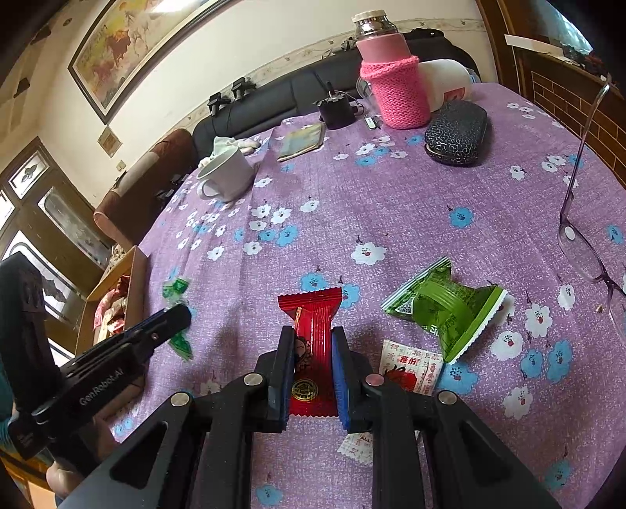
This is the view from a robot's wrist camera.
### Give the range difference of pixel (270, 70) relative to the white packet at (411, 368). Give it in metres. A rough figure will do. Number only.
1.04

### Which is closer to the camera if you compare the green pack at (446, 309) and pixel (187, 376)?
green pack at (446, 309)

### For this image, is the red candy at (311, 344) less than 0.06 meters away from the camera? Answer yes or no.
no

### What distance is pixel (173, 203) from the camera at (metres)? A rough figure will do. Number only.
0.54

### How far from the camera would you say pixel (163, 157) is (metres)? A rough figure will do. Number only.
1.32

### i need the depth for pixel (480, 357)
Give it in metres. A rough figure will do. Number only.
0.11

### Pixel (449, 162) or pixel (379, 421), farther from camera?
pixel (449, 162)

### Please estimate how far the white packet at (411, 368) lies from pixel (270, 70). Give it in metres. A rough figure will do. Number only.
1.74

